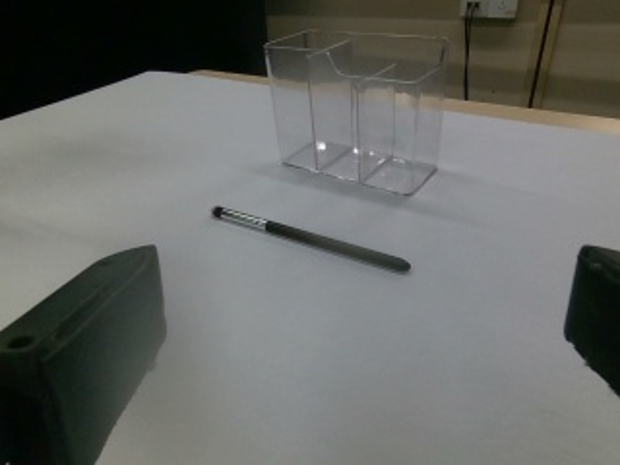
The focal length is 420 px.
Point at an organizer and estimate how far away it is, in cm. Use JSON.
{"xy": [357, 82], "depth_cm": 28.5}
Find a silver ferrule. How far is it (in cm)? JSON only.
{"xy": [231, 216], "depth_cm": 30.4}
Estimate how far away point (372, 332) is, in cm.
21.3
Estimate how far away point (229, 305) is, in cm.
23.5
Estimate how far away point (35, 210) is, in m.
0.34
